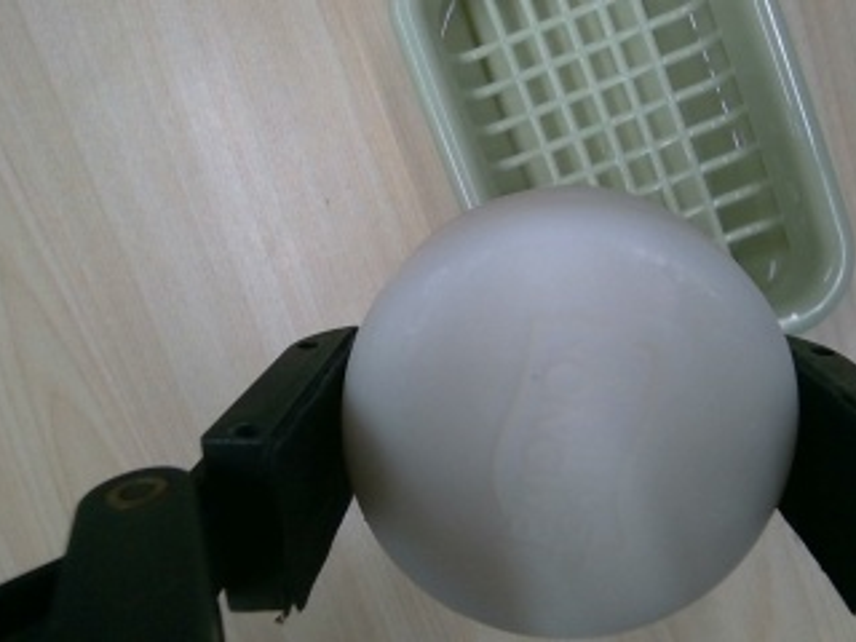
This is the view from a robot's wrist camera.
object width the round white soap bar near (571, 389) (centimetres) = 6
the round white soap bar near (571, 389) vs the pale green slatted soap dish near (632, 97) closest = round white soap bar
